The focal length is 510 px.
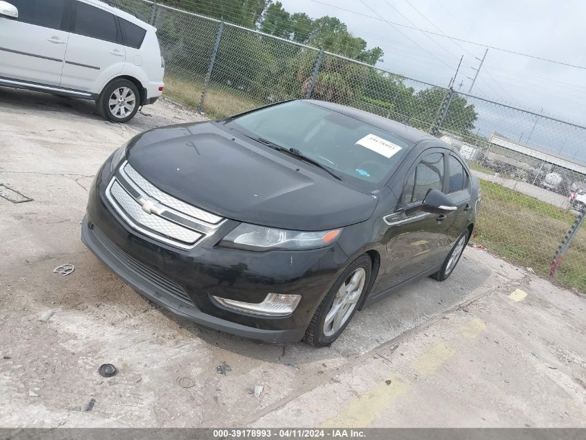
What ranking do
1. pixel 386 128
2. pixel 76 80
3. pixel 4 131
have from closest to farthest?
pixel 386 128 < pixel 4 131 < pixel 76 80

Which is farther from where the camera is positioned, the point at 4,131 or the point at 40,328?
the point at 4,131

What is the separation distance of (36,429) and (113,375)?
52cm

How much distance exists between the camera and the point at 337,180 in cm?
368

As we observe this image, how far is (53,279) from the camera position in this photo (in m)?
3.42

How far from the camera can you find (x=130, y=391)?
8.74ft

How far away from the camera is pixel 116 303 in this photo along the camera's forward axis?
3.36 m

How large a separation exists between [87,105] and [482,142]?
7.03 metres

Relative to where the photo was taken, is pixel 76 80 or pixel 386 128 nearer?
pixel 386 128

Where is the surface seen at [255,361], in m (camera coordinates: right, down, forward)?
(-0.24, 0.89, 3.25)

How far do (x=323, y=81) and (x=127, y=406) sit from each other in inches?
351

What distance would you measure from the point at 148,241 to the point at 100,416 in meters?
0.96

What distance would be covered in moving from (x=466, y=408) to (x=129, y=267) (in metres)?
2.40

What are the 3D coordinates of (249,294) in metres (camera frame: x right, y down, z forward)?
(-0.25, 0.42, 2.93)

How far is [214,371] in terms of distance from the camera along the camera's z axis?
302 centimetres

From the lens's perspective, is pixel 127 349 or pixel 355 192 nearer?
pixel 127 349

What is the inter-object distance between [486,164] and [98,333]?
313 inches

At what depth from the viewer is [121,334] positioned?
3.07m

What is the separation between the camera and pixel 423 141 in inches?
175

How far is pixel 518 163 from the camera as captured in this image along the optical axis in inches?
356

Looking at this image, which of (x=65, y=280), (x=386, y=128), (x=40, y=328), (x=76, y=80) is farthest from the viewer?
(x=76, y=80)

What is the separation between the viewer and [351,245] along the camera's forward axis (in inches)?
126

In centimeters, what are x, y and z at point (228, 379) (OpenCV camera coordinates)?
(-37, 93, 298)
